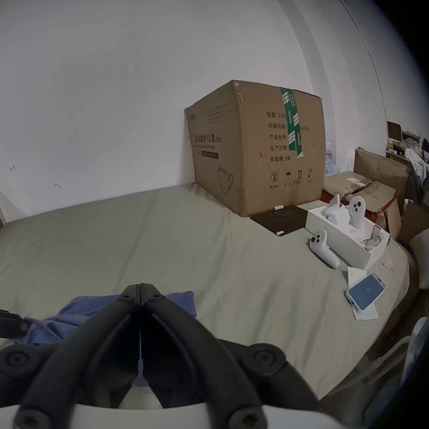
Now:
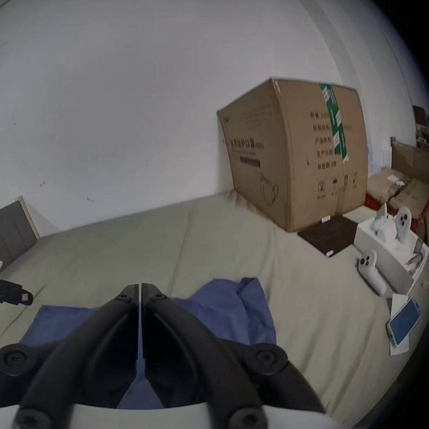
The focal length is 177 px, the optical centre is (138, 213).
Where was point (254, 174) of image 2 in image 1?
[213, 165]
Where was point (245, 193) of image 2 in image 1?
[205, 184]
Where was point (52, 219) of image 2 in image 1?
[19, 204]
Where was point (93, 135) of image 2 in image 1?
[65, 123]
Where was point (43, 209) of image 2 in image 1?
[11, 193]
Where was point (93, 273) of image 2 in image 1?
[57, 250]
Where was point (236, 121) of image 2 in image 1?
[200, 118]
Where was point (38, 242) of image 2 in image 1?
[4, 227]
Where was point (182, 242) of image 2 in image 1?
[142, 223]
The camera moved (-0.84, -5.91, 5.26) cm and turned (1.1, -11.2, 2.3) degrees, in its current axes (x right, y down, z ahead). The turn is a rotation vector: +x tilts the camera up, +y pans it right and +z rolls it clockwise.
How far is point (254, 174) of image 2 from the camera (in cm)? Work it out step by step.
Match in image 1: (213, 165)
Lens distortion: too large to triangulate
Depth: about 66.0 cm
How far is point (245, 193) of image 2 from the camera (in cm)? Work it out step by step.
Match in image 1: (205, 184)
Lens distortion: too large to triangulate
Depth: about 83.3 cm
